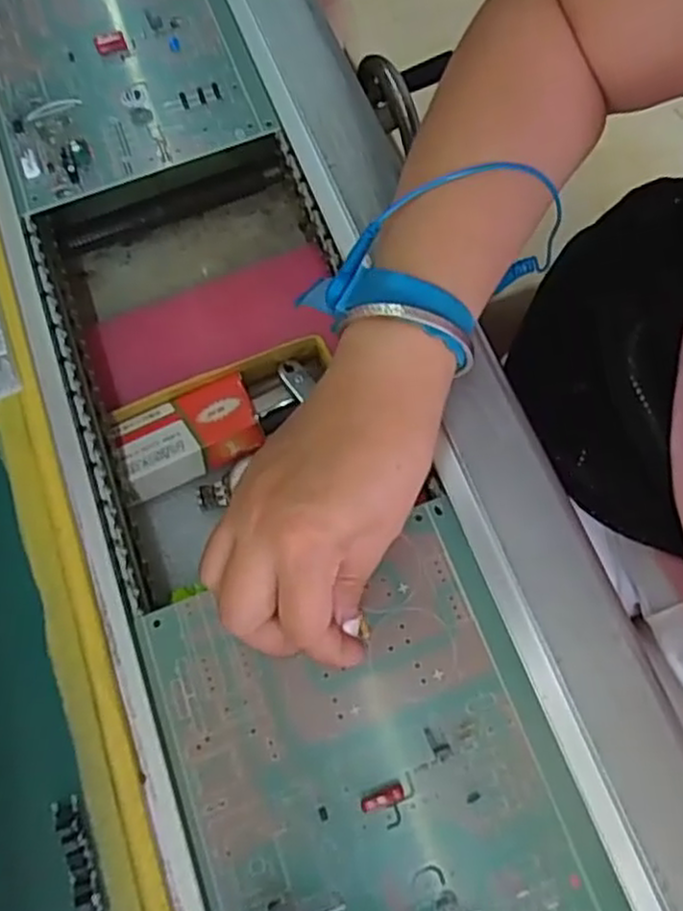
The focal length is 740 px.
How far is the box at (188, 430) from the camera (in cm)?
41.4
